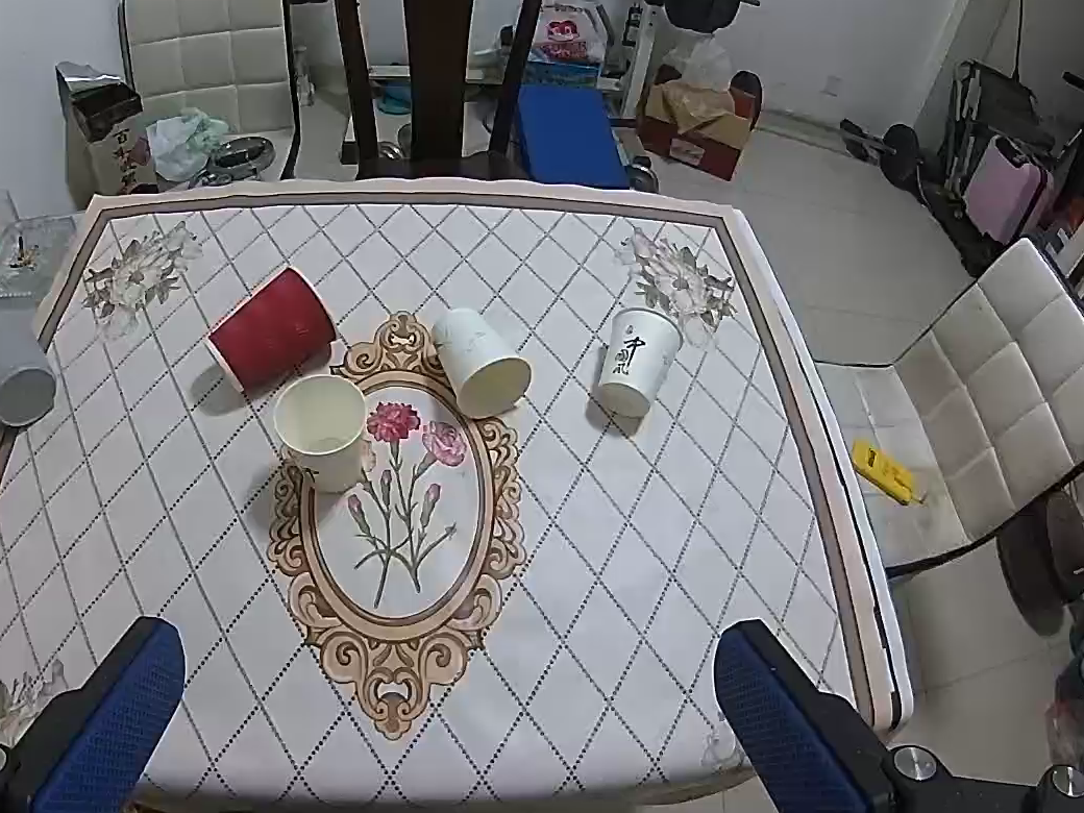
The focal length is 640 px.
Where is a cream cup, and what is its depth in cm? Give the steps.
Location: (320, 432)
Edges: (313, 485), (321, 373)
Size in the image = sqrt((321 - 313)**2 + (485 - 373)**2) = 112 px
Actual size ~ 9.1 cm
Depth = focal length * actual size / size in the image = 640 * 9.1 / 112 = 52.0 cm
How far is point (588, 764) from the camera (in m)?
0.438
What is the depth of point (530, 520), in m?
0.547
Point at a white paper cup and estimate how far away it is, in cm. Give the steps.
Location: (482, 362)
Edges: (460, 308), (505, 412)
Size in the image = sqrt((505 - 460)**2 + (412 - 308)**2) = 113 px
Actual size ~ 10.6 cm
Depth = focal length * actual size / size in the image = 640 * 10.6 / 113 = 60.0 cm
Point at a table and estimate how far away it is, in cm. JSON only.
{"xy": [661, 670], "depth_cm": 47.9}
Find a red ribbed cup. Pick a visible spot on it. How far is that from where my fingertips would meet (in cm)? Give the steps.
Where the fingertips would meet: at (453, 617), depth ~ 12.9 cm
Red ribbed cup: at (272, 344), depth ~ 56.9 cm
Forward = object depth - fingertip depth = 56.9 - 12.9 = 44.0 cm
Right of the fingertips ~ -16.2 cm
Down from the fingertips ~ -12.4 cm
Distance = sqrt(forward**2 + right**2 + down**2) = sqrt(44.0**2 + (-16.2)**2 + (-12.4)**2) = 48.5 cm
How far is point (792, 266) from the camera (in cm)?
186.6
